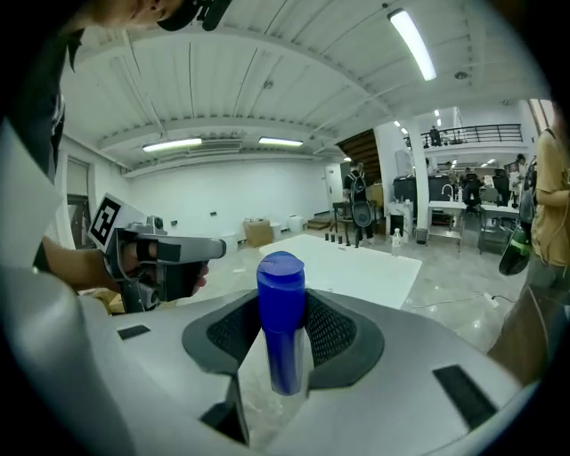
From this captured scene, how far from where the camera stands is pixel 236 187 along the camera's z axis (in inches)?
146.32

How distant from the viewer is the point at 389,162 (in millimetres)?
2735

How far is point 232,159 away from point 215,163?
502mm

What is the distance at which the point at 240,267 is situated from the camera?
2.432 metres

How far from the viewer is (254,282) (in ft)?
6.156

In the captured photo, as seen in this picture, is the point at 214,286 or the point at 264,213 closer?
the point at 214,286

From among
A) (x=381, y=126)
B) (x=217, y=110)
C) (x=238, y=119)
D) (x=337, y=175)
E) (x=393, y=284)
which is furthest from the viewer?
(x=337, y=175)

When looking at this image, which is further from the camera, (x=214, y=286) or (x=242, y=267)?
(x=242, y=267)

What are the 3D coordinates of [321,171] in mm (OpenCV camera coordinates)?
(1420, -2191, 5095)

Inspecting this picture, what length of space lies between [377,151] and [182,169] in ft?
17.752

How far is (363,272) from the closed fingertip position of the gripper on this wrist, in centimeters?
92.5

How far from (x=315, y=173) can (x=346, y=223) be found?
253.2 cm

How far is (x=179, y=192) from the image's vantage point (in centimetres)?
301.0

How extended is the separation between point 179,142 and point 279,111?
198.7 cm

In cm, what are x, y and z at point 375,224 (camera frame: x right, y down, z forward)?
(213.9, -2.6, 290.4)

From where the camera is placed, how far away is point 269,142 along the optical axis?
277.8cm

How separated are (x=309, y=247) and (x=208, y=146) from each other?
3.166 metres

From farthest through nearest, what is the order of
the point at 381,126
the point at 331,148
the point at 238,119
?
the point at 331,148 → the point at 381,126 → the point at 238,119

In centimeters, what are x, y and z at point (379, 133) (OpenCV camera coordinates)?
(228.2, -227.4, 251.4)

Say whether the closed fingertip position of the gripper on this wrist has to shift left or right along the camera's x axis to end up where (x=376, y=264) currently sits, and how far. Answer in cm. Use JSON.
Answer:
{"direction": "right", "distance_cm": 65.8}

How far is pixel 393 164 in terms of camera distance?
2804 millimetres

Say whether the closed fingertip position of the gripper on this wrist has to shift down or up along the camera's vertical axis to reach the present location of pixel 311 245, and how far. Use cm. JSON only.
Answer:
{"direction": "down", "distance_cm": 16.4}

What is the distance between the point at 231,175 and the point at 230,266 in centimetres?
259.4

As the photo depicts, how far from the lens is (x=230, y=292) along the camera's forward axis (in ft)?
5.517

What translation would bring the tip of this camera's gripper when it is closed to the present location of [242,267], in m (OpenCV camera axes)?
(-0.821, 0.735, 2.309)

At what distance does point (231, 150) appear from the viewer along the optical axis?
296.3 centimetres

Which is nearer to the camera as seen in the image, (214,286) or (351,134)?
(214,286)
